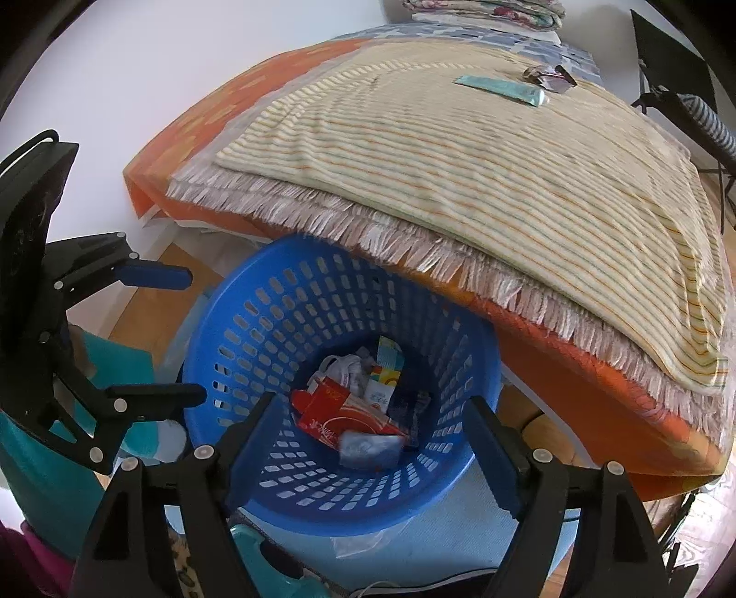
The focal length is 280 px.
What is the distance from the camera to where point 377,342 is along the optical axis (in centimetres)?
40.5

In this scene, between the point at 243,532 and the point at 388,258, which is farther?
the point at 243,532

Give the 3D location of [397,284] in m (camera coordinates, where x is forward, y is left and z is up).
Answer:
(0.289, -0.028, 0.036)

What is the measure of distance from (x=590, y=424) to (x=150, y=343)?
0.844 m

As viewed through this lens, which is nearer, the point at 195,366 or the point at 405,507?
the point at 405,507

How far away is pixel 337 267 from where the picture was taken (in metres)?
0.290

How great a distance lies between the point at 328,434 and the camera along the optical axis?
354 mm

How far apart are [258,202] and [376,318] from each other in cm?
22.6

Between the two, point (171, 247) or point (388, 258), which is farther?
point (171, 247)

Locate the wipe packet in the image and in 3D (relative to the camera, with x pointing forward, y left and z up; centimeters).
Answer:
[370,449], at (34.2, -0.1, -16.8)

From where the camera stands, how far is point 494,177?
16.2cm

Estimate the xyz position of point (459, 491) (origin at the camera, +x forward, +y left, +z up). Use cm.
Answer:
(34.1, -12.9, -24.9)

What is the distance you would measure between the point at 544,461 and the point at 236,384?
0.276 meters

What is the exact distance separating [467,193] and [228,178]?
0.212 m

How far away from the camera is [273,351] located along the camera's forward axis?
32.6 centimetres

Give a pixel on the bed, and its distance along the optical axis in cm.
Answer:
(460,184), 16.3 cm

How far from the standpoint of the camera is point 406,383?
0.394 metres

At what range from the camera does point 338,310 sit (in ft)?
1.175

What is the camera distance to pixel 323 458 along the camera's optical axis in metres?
0.344
